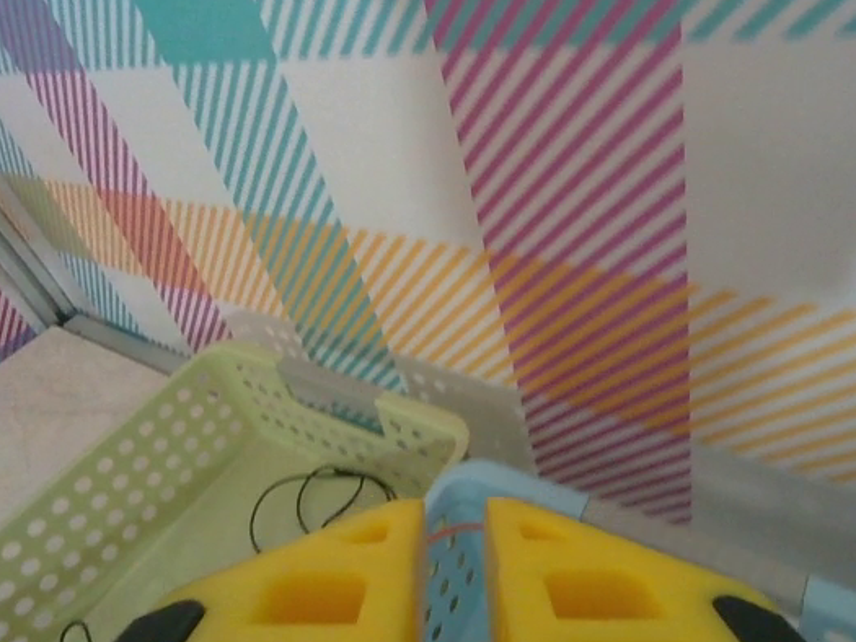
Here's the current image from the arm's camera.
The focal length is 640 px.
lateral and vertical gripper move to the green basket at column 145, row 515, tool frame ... 7.4 inches to the left, 9.0 inches down
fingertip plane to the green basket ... 8.8 inches
